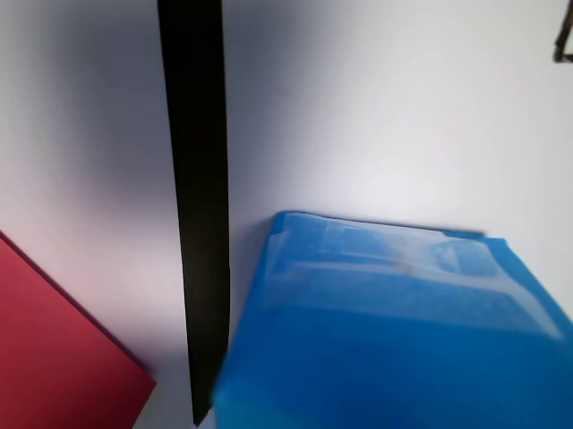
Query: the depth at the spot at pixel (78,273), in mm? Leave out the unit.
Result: 103
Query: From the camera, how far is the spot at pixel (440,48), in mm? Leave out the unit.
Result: 69
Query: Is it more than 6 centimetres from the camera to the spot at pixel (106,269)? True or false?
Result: true
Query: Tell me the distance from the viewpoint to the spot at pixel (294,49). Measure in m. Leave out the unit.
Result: 0.069
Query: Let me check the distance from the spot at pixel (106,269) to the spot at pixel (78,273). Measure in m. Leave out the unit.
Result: 0.010
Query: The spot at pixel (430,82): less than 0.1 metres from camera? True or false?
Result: true
